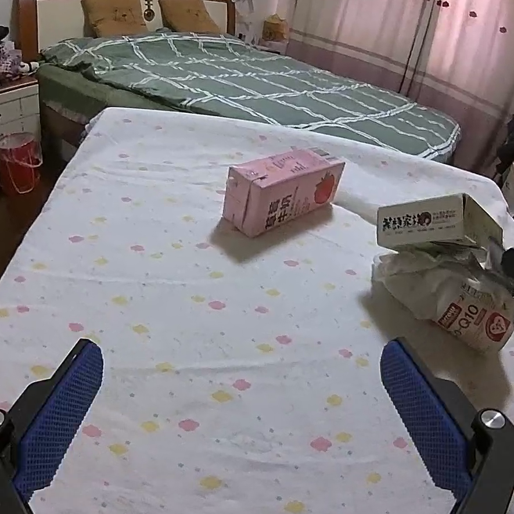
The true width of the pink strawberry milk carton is 58 mm.
